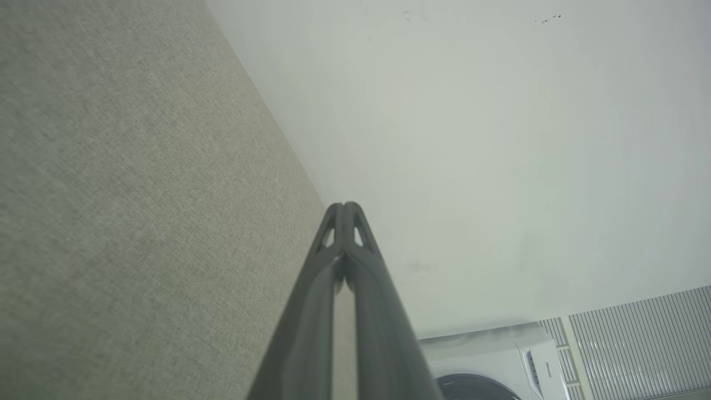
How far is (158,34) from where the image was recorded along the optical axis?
0.686ft

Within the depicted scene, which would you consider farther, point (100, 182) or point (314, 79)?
point (314, 79)

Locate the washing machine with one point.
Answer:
(495, 354)

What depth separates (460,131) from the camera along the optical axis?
0.629m

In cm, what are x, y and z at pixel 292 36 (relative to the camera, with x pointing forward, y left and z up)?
(52.5, 12.3, 29.8)

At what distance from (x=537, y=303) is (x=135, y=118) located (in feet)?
4.178

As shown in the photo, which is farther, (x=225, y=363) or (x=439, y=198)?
(x=439, y=198)

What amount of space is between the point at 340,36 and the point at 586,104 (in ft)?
1.806

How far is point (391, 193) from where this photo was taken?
2.412 ft

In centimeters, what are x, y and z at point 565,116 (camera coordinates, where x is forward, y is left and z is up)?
(60.0, -47.1, 16.6)

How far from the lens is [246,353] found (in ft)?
0.667

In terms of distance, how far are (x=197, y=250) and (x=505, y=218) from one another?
800 millimetres

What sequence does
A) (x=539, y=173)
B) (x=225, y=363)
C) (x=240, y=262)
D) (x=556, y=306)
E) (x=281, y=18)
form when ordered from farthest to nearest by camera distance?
(x=556, y=306), (x=539, y=173), (x=281, y=18), (x=240, y=262), (x=225, y=363)

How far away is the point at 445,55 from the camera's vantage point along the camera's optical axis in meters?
0.537

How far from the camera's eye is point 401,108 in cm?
60.1

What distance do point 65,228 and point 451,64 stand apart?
1.973 feet

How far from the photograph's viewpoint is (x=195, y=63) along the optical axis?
24.5cm

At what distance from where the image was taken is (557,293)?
97.4 centimetres
